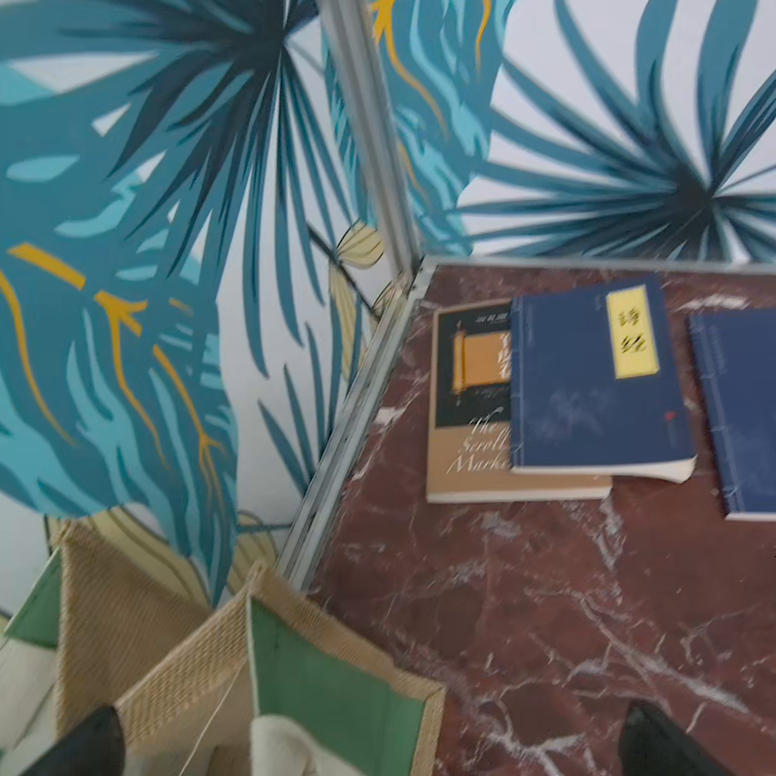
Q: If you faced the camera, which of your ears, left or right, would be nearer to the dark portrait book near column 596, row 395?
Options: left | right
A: left
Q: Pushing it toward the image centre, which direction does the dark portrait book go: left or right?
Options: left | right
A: left
